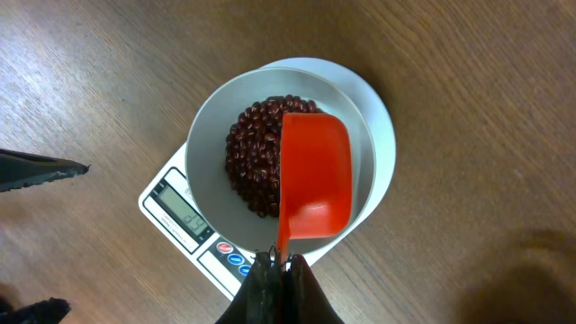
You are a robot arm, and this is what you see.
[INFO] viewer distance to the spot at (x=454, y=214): 25.6 cm
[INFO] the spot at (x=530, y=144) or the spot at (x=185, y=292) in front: the spot at (x=530, y=144)
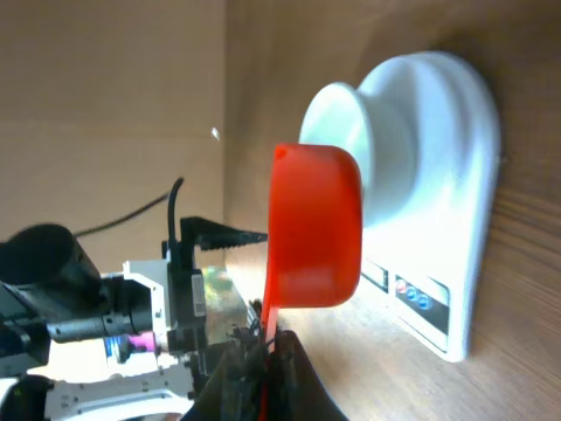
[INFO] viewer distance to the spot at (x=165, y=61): 96.6 cm
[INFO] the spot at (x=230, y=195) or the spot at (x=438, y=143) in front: the spot at (x=438, y=143)
